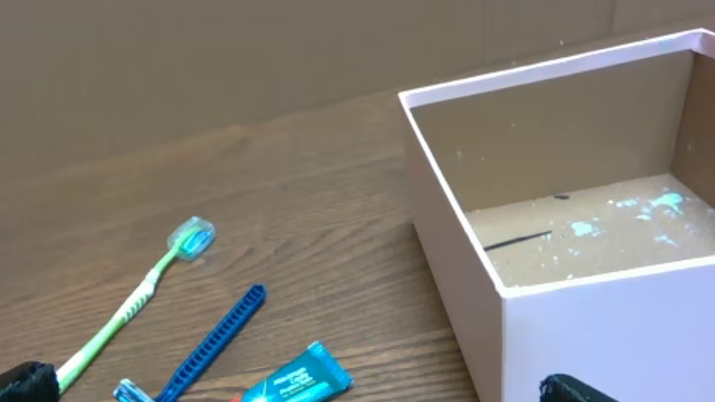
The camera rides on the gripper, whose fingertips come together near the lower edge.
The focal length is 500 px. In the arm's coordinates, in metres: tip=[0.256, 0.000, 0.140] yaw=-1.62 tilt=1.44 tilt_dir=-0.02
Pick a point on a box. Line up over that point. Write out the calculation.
Box: at (612, 146)
Spot straight below the gripper: below the image
Gap right in the image: about 0.197 m
Gap up in the image: about 0.250 m
Image right, in the arm's axes = (cos(yaw), sin(yaw)) = (cos(-1.62), sin(-1.62)) = (-0.049, -0.999)
Image up, in the arm's axes = (-sin(yaw), cos(yaw)) = (0.999, -0.049)
Move = gap right * image right + gap up * image up = 0.197 * (-0.049, -0.999) + 0.250 * (0.999, -0.049) = (0.240, -0.209) m
Target = tip + move = (0.256, 0.000) + (0.240, -0.209) = (0.496, -0.209) m
Length of the move = sqrt(0.240^2 + (-0.209)^2) = 0.318 m
Lined up already (within 0.02 m)? 0.318 >= 0.02, so no
